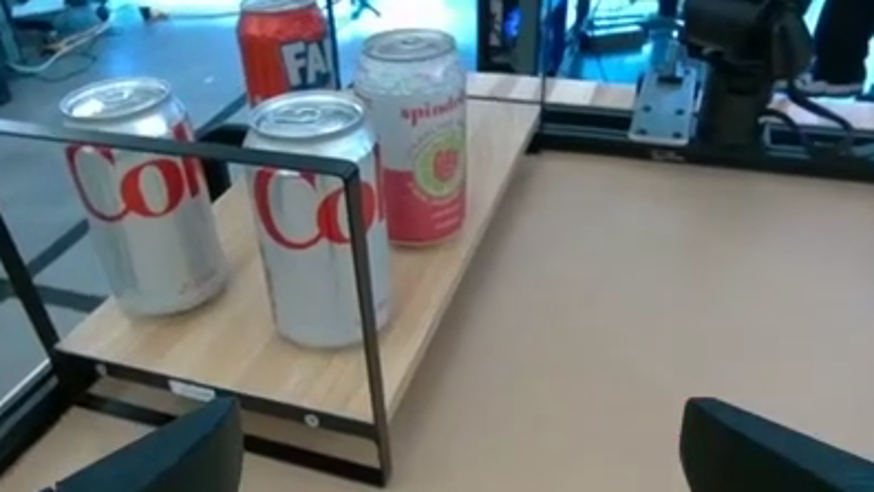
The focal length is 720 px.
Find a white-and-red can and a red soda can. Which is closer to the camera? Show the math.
White-and-red can: pixel (407, 69), depth ≈ 39.5 cm
Red soda can: pixel (281, 14), depth ≈ 48.0 cm
Compare the depths: 39.5 < 48.0
Answer: white-and-red can
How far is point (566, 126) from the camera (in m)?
0.664
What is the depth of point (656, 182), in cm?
60.8
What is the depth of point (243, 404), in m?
0.368
